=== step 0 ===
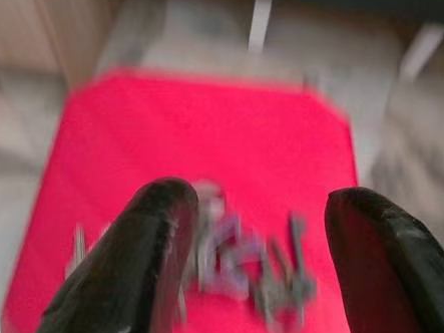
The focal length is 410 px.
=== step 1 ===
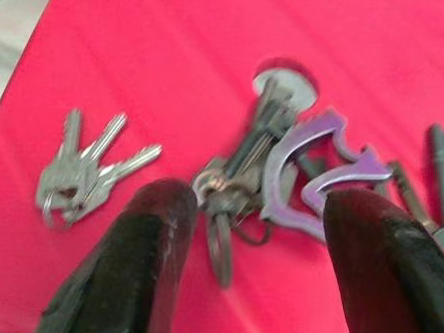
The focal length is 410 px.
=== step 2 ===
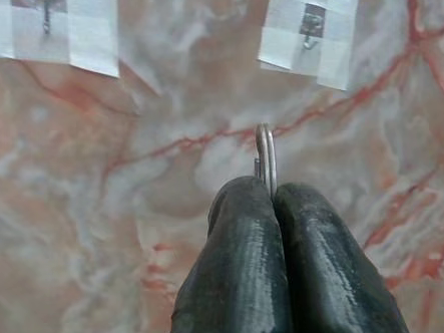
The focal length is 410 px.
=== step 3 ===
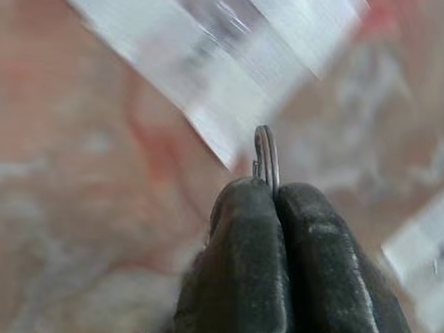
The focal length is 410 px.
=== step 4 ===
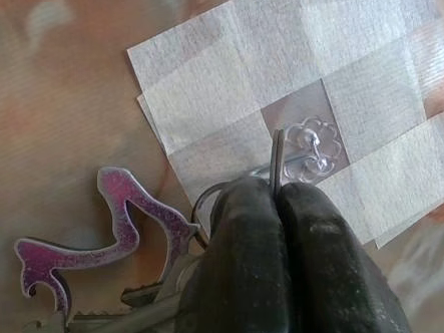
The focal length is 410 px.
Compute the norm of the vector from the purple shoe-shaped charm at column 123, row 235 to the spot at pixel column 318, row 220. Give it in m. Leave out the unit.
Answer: 0.076
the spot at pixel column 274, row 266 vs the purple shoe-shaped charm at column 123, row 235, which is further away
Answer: purple shoe-shaped charm at column 123, row 235
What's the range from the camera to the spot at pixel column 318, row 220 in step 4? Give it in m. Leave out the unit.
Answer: 0.070
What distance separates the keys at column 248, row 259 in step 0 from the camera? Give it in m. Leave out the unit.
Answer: 0.294
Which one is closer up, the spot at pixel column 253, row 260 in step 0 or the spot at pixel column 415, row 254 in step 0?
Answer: spot at pixel column 415, row 254 in step 0
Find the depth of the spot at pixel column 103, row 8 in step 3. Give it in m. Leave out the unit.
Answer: 0.169
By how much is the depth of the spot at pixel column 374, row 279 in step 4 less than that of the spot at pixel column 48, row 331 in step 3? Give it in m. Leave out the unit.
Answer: 0.159
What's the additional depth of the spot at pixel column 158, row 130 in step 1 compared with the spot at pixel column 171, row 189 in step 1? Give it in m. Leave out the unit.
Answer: 0.083
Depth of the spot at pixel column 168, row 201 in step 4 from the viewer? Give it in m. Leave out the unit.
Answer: 0.131
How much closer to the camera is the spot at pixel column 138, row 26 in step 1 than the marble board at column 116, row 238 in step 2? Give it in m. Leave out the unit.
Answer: 0.152
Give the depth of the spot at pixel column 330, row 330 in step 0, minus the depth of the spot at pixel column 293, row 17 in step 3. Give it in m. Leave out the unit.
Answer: 0.090
